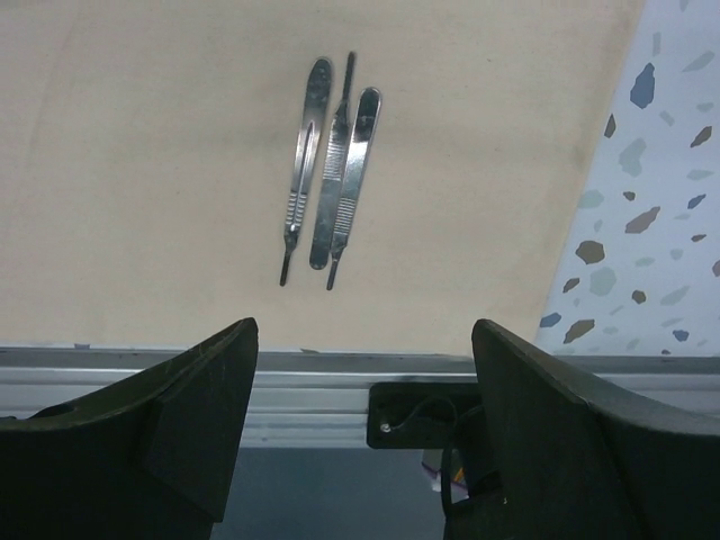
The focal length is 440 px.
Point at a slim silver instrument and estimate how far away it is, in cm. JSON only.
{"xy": [368, 107], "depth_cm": 22.6}
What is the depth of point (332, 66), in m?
0.215
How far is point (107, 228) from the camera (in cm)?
25.8
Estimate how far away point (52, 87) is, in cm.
21.4
